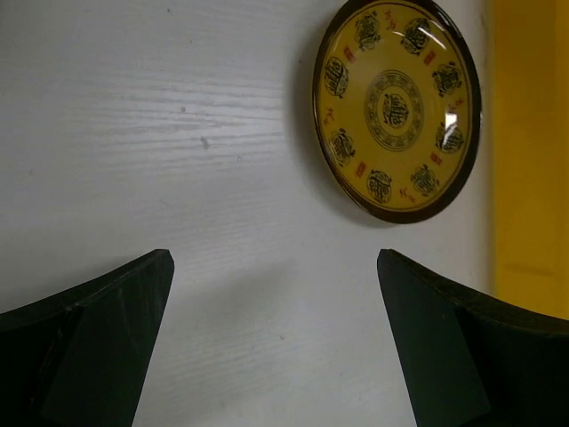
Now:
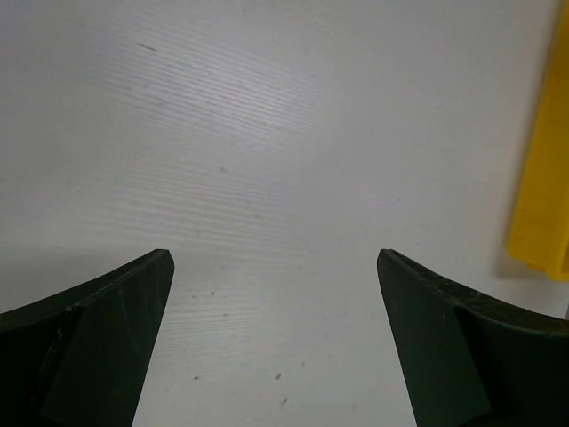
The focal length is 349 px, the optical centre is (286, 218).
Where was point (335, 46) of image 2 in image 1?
[65, 188]
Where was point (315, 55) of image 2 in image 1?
[25, 220]
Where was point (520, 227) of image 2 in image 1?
[510, 280]
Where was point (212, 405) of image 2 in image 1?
out of view
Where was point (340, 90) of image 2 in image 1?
[104, 246]
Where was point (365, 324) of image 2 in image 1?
out of view
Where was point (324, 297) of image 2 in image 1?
out of view
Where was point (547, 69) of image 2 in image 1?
[493, 51]
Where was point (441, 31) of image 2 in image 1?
[279, 75]
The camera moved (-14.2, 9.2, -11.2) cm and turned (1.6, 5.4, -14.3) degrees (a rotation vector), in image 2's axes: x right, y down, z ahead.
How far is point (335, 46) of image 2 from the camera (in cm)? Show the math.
In image 1: (65, 188)
Lens distortion: small
With the camera's turn undone = (65, 188) rotated by (-1.6, -5.4, 14.3) degrees = (32, 135)
Disparity in x = 32 - 335 = -303 px
Pixels from centre = 32 - 286 = -254 px
Depth = (focal length · move right - pixels from centre · move ahead) / disparity = (349 · (-14.2) - (-254) · (-11.2)) / (-303) = (-4955.8 - 2844.8) / (-303) = -7800.6 / (-303) = 25.7 cm
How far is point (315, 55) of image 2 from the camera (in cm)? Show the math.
In image 1: (25, 220)
Lens distortion: small
With the camera's turn undone = (25, 220) rotated by (-1.6, -5.4, 14.3) degrees = (-22, 156)
Disparity in x = -22 - 315 = -337 px
Pixels from centre = -22 - 286 = -308 px
Depth = (focal length · move right - pixels from centre · move ahead) / disparity = (349 · (-14.2) - (-308) · (-11.2)) / (-337) = (-4955.8 - 3449.6) / (-337) = -8405.4 / (-337) = 24.9 cm
